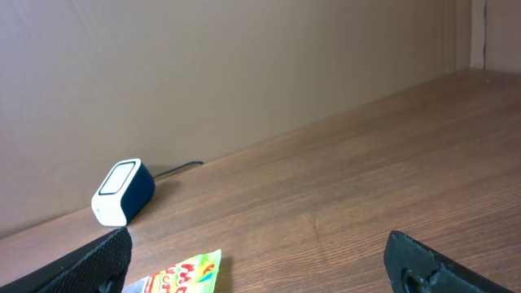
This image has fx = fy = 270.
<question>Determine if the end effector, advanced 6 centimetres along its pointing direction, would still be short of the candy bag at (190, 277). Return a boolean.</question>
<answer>True</answer>
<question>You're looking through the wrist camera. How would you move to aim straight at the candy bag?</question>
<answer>Left 7.9 centimetres / down 19.4 centimetres</answer>
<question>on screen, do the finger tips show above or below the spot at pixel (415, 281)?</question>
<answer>Above</answer>
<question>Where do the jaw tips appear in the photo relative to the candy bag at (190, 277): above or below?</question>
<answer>Above</answer>
